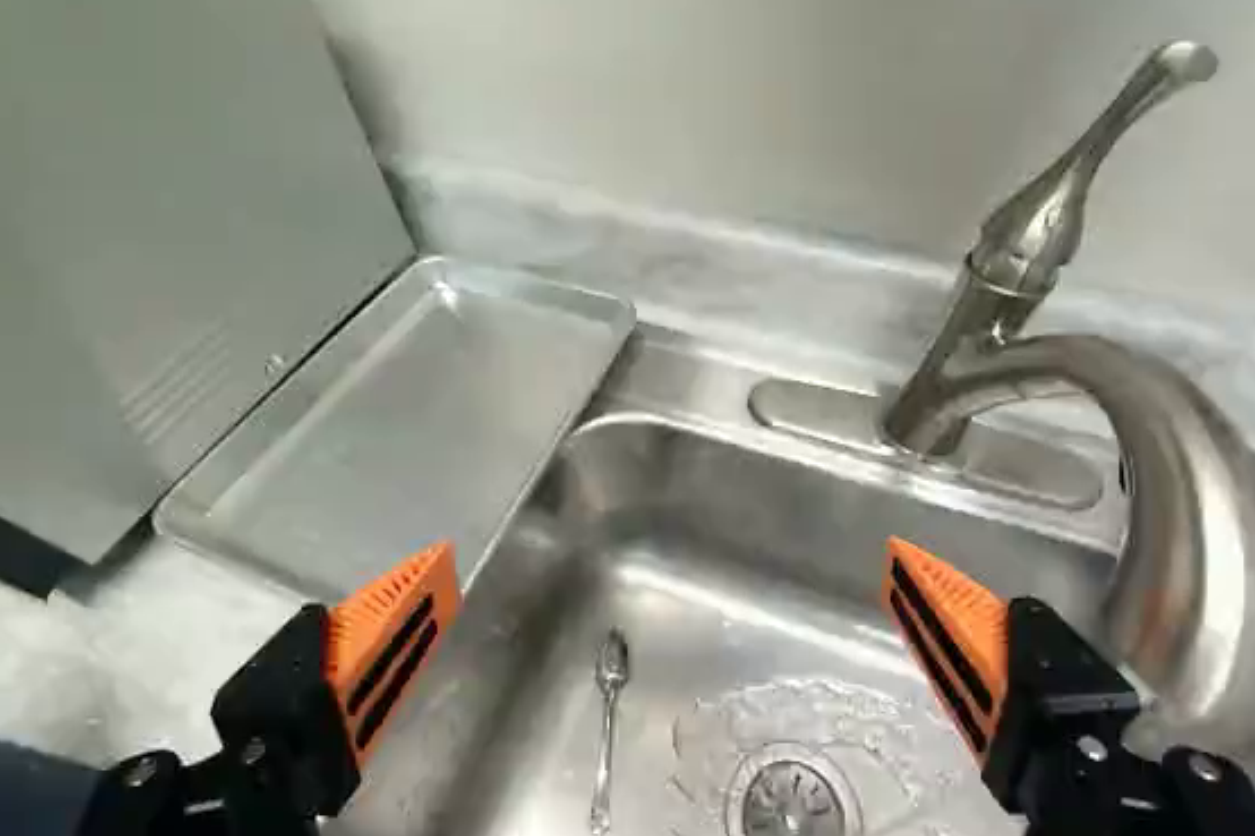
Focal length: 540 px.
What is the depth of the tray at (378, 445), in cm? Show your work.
Physical size ~ 31.4 cm
Opposite edges: (287, 585), (493, 270)
Size in pixels = sqrt((493 - 287)**2 + (585 - 270)**2) = 376 px
Depth = focal length * physical size / size in pixels = 540 * 31.4 / 376 = 45.1 cm
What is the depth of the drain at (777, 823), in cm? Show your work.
Physical size ~ 10.9 cm
Opposite edges: (726, 823), (859, 823)
Size in pixels = 859 - 726 = 133 px
Depth = focal length * physical size / size in pixels = 540 * 10.9 / 133 = 44.3 cm
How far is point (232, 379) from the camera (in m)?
0.375
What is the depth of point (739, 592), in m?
0.520
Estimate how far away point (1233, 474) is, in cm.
15.8
